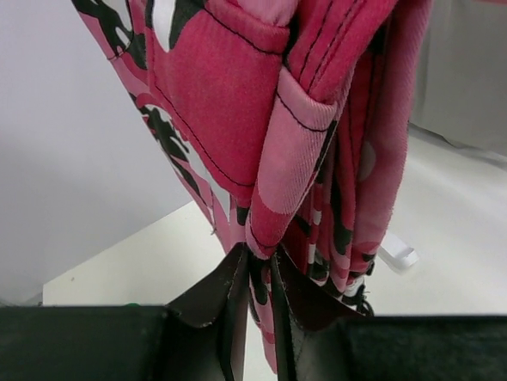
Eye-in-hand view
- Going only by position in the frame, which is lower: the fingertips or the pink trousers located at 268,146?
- the fingertips
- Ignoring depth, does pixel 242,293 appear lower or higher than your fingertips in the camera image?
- lower
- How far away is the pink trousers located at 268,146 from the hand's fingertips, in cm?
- ~6.0cm
